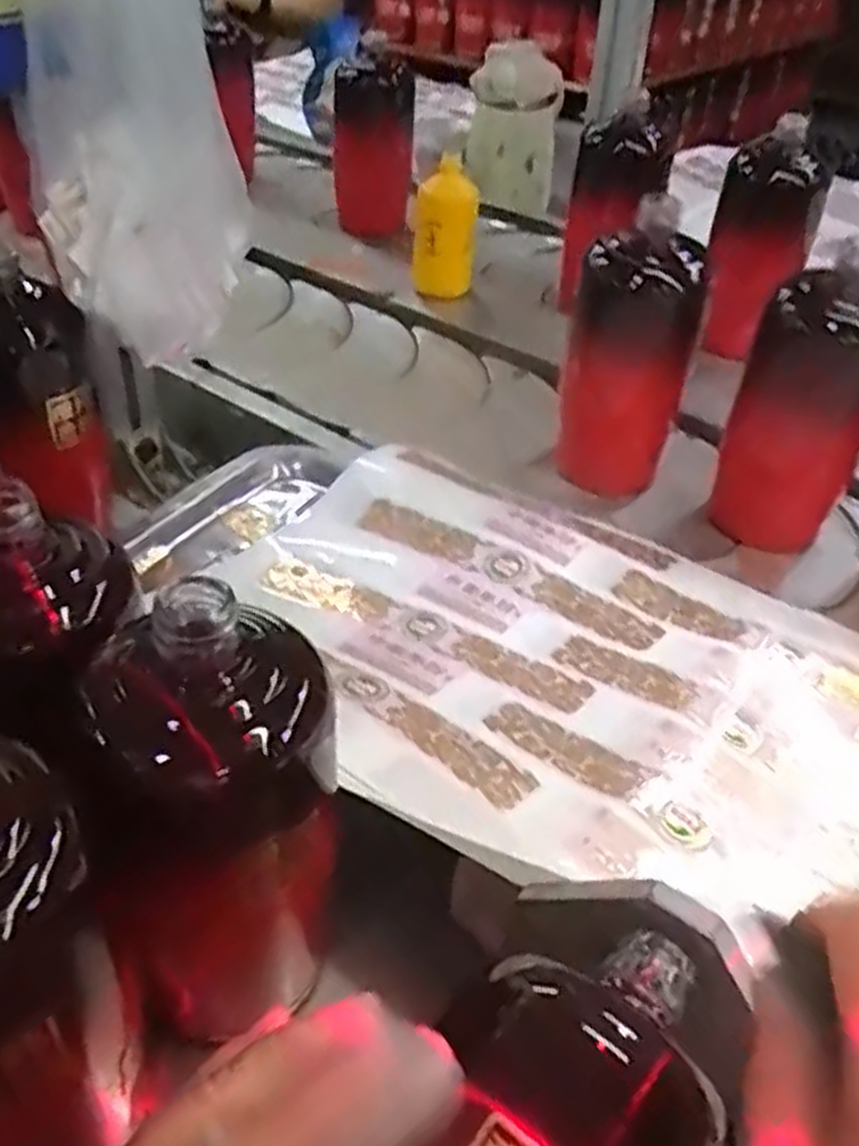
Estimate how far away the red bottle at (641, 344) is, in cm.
61.9
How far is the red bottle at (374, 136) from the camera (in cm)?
97.5
